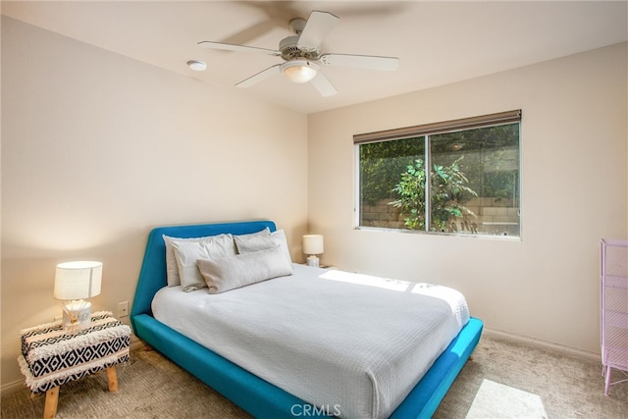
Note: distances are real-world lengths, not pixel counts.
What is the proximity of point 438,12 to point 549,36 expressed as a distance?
983 mm

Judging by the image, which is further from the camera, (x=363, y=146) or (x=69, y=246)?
(x=363, y=146)

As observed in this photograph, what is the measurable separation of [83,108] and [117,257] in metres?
1.20

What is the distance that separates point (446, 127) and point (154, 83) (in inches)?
111

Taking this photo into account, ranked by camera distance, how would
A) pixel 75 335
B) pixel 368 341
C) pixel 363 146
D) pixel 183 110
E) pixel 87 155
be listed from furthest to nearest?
pixel 363 146, pixel 183 110, pixel 87 155, pixel 75 335, pixel 368 341

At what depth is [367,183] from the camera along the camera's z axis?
13.3ft

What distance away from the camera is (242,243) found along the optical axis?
308 cm

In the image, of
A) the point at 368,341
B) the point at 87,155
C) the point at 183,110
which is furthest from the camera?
the point at 183,110

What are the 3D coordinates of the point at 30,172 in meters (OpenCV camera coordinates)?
(-1.96, -0.26, 2.20)

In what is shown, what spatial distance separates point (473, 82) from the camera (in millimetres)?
3104

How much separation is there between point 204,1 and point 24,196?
1782mm

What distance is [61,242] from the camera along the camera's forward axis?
2338 mm

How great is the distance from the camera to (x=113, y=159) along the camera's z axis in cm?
260

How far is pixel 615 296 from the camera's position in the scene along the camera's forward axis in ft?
7.84

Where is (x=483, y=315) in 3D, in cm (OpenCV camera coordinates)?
(165, 103, 309)

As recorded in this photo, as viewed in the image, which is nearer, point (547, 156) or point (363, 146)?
point (547, 156)

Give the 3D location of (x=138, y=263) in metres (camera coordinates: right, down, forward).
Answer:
(-1.52, 0.47, 2.76)

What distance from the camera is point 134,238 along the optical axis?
8.98 feet

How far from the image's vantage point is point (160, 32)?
2.29 meters

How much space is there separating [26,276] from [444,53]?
11.5 feet

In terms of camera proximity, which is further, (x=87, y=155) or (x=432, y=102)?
(x=432, y=102)

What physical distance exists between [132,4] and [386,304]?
2532 mm

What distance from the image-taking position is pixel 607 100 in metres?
2.49
